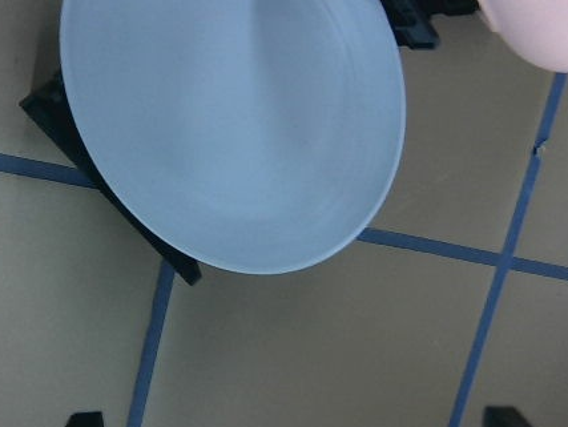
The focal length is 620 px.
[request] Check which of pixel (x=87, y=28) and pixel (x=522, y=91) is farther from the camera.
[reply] pixel (x=522, y=91)
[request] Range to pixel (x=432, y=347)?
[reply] 0.471 m
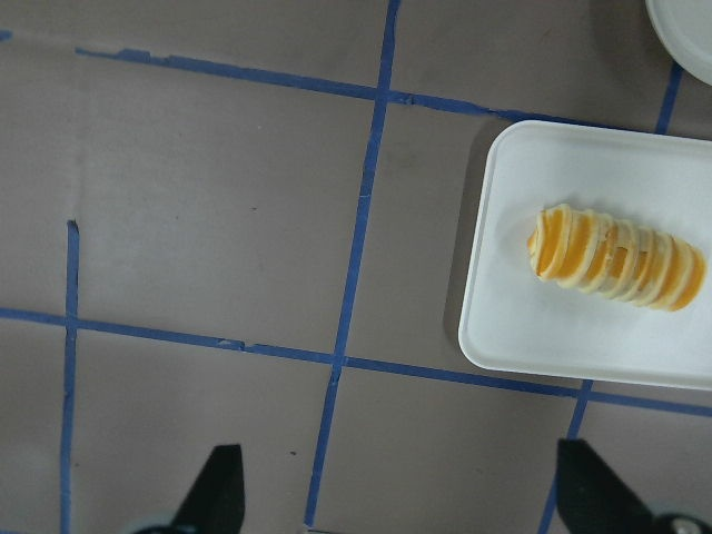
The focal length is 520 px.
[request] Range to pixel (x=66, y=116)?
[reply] 0.424 m
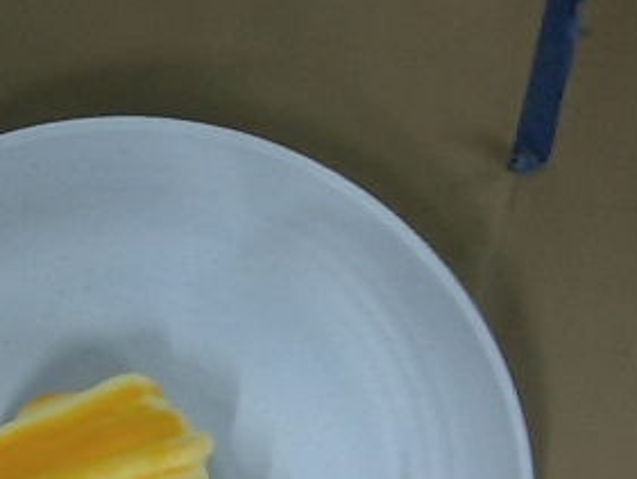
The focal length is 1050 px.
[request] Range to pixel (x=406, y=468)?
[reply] 0.281 m
